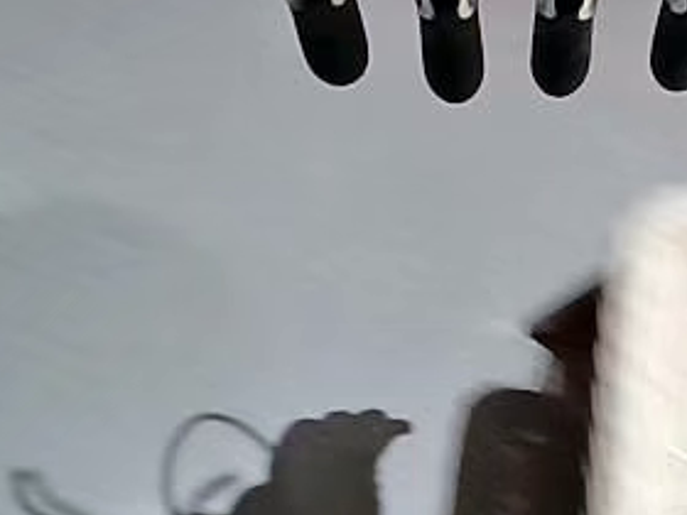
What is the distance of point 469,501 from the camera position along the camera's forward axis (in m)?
0.519

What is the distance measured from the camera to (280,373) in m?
0.559

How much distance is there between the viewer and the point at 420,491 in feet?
1.717

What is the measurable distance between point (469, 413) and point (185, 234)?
0.250m

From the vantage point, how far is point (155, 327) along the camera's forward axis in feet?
1.878

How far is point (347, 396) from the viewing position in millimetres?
554

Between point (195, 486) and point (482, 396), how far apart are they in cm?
20.6

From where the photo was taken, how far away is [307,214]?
611mm

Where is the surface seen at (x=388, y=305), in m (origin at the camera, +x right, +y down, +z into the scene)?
(0.035, 0.036, 0.580)

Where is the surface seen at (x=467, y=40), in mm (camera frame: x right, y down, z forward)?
(28, -49, 174)

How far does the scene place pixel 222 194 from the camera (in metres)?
0.615

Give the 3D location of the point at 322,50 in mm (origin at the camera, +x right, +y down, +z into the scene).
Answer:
(-4, -44, 170)

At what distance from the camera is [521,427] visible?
1.767 feet

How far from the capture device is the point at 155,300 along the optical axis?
58.0cm

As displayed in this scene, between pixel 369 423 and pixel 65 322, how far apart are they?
222 millimetres

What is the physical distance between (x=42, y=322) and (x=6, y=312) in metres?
0.025
